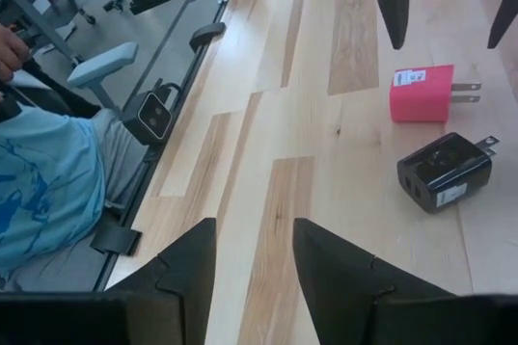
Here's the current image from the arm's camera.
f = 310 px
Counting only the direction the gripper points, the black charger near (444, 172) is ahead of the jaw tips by 8 cm.
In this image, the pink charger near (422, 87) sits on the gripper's right.
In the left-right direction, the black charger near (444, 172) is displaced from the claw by 12 cm to the right.
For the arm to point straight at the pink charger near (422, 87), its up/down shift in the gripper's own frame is 4 cm up.
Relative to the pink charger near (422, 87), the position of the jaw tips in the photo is lower.
